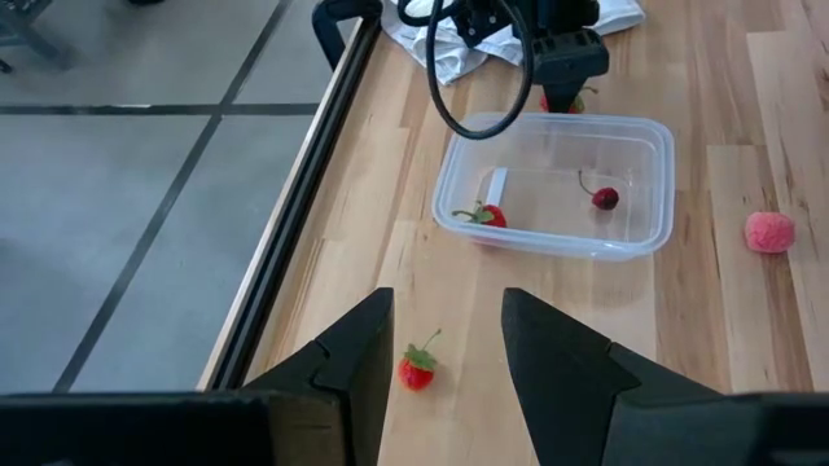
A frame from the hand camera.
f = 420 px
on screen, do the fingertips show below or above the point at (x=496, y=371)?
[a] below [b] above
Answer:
[b] above
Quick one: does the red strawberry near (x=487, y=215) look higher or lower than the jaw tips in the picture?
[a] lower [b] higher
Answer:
[b] higher
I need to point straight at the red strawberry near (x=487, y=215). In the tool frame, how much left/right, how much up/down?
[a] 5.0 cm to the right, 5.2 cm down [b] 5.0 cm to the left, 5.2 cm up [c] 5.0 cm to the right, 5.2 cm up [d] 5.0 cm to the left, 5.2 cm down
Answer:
[a] 5.0 cm to the right, 5.2 cm down
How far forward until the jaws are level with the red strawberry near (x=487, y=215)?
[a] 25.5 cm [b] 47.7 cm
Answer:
[a] 25.5 cm
